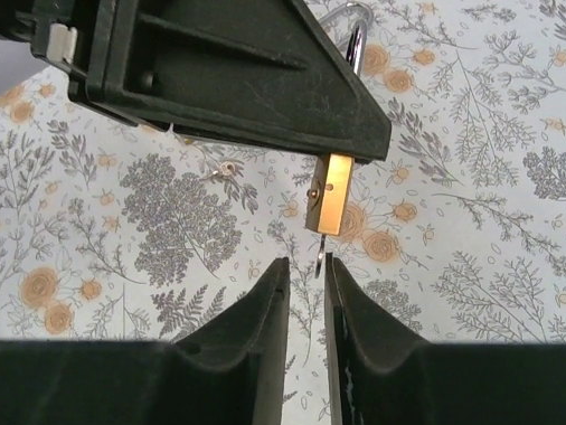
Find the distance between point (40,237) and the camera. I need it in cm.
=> 46.2 centimetres
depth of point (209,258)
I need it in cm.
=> 41.5 centimetres
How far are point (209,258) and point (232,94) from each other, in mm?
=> 300 millimetres
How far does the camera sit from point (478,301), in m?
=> 0.352 metres
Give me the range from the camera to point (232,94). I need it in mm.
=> 129 millimetres
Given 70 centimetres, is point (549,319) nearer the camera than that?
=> yes
